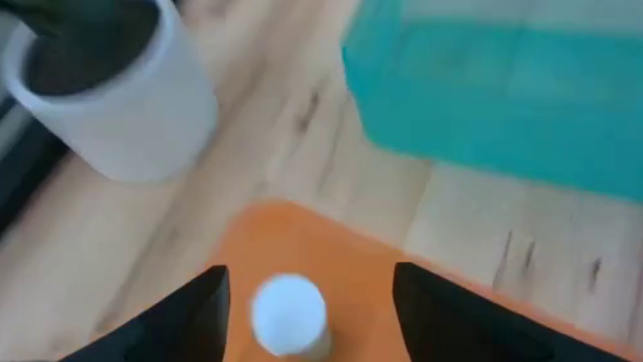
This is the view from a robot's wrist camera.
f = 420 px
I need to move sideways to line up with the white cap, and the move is 0.4 cm to the left.
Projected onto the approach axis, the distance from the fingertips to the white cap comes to 2.5 cm.
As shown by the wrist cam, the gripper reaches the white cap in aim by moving down.
